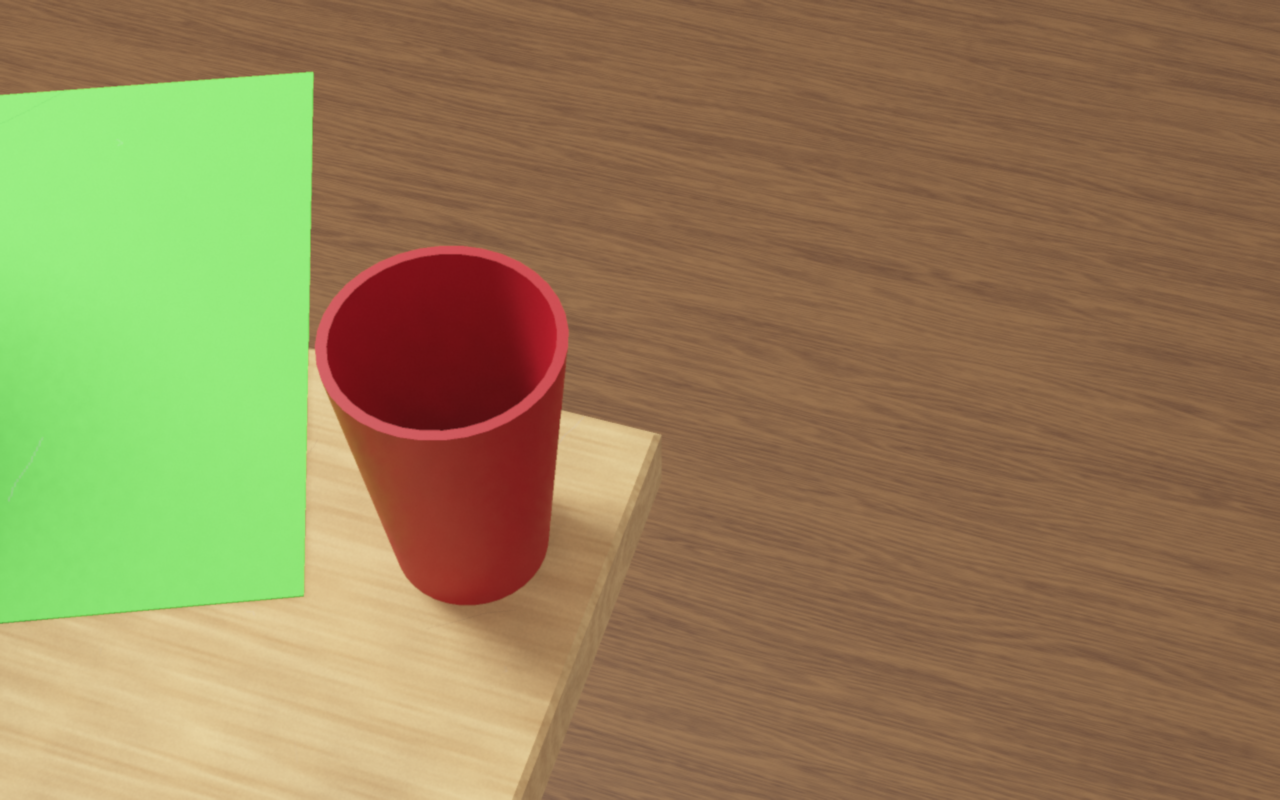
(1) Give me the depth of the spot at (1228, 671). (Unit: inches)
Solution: 49.0
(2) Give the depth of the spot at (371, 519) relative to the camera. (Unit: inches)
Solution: 22.1
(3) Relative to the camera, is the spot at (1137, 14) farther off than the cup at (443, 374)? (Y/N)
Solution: Y
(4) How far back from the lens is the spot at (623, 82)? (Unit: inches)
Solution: 63.6
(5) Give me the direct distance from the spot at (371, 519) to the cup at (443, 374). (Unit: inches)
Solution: 2.3
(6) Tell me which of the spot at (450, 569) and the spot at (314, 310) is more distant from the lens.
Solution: spot at (314, 310)
